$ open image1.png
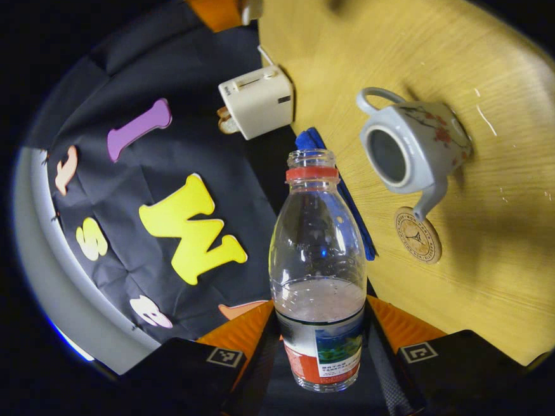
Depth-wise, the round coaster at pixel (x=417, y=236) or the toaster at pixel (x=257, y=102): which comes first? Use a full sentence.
Of the round coaster at pixel (x=417, y=236) and the toaster at pixel (x=257, y=102), nearest the camera position is the round coaster.
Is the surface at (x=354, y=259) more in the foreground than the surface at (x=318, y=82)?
yes
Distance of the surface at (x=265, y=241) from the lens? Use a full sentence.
The camera's distance to the surface at (x=265, y=241) comes out to 25 in.
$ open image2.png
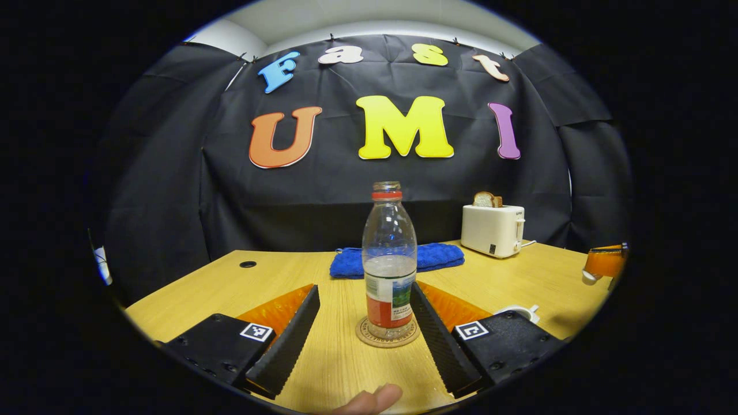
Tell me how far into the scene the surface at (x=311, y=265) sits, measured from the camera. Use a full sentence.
Measured from the camera, the surface at (x=311, y=265) is 18 in away.
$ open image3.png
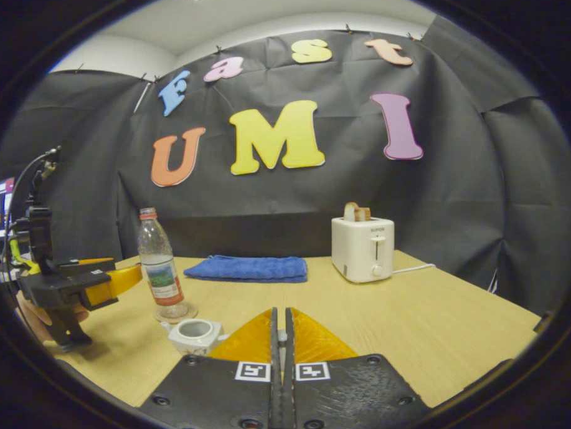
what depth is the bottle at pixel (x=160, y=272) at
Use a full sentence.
The range from the camera to the bottle at pixel (x=160, y=272) is 10 in.
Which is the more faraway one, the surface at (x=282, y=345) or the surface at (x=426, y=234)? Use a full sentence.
Of the surface at (x=282, y=345) and the surface at (x=426, y=234), the one sitting further away is the surface at (x=426, y=234).
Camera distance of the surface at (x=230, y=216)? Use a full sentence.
From where the picture was taken, the surface at (x=230, y=216) is about 29 in away.
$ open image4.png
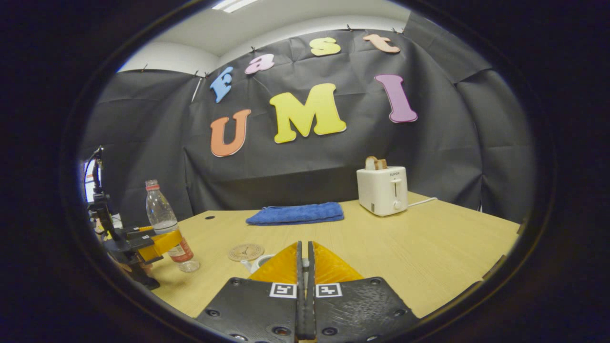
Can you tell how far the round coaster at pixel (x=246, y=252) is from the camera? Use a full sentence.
As far as I can tell, the round coaster at pixel (x=246, y=252) is 11 in from the camera.
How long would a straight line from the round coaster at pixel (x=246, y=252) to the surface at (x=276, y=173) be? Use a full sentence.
A straight line from the round coaster at pixel (x=246, y=252) to the surface at (x=276, y=173) would be 19 in long.
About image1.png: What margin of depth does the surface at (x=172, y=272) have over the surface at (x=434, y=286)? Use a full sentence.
From the camera, the surface at (x=172, y=272) is more distant than the surface at (x=434, y=286) by 17 in.
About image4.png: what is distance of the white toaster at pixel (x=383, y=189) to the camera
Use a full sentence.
The distance from the camera to the white toaster at pixel (x=383, y=189) is 16 in.
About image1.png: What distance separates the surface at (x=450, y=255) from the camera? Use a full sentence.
The distance between the lens and the surface at (x=450, y=255) is 7 in.
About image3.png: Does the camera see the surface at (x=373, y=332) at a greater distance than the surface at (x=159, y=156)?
no
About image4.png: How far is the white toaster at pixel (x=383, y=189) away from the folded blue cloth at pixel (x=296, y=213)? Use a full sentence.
The Euclidean distance from the white toaster at pixel (x=383, y=189) to the folded blue cloth at pixel (x=296, y=213) measures 12 in.
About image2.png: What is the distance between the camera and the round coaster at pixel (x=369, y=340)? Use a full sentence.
The z-distance from the camera to the round coaster at pixel (x=369, y=340) is 7 in.
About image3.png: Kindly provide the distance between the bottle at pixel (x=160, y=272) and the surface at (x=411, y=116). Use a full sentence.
The actual distance between the bottle at pixel (x=160, y=272) and the surface at (x=411, y=116) is close to 35 in.
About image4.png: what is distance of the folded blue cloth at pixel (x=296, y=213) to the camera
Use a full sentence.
From the lens, the folded blue cloth at pixel (x=296, y=213) is about 21 in away.
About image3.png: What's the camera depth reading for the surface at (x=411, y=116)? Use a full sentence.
The scene depth at the surface at (x=411, y=116) is 21 in.
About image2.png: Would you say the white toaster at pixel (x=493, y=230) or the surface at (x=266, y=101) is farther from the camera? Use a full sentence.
Comparing the white toaster at pixel (x=493, y=230) with the surface at (x=266, y=101), the object at greater depth is the surface at (x=266, y=101).
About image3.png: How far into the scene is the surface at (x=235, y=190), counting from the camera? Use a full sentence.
The surface at (x=235, y=190) lies at roughly 29 in from the camera.
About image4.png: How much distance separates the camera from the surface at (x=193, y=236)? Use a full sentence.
The range from the camera to the surface at (x=193, y=236) is 15 in.
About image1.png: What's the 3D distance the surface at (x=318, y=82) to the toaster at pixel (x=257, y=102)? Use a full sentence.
The estimated distance from the toaster at pixel (x=257, y=102) to the surface at (x=318, y=82) is 6 in.
